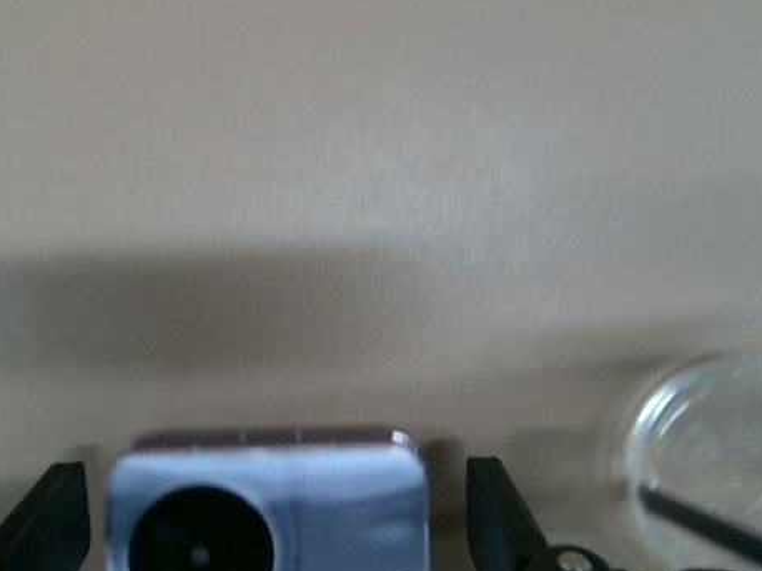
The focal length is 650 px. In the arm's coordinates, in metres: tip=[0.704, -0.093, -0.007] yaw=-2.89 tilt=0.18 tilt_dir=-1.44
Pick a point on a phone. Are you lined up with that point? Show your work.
Phone: pixel (267, 535)
Where the gripper would land: (277, 471)
Error right in the image ≈ -0.001 m
Error up in the image ≈ -0.008 m
Image right, in the arm's axes = (cos(yaw), sin(yaw)) = (cos(-2.89), sin(-2.89)) = (-0.969, -0.249)
Image up, in the arm's axes = (-sin(yaw), cos(yaw)) = (0.249, -0.969)
Move = error right * image right + error up * image up = -0.001 * (-0.969, -0.249) + (-0.008) * (0.249, -0.969) = (-0.001, 0.008) m
New position = tip + move = (0.704, -0.093) + (-0.001, 0.008) = (0.703, -0.085) m
Length of the move = sqrt((-0.001)^2 + 0.008^2) = 0.008 m
Lined up (within 0.02 m)? 0.008 < 0.02, so yes
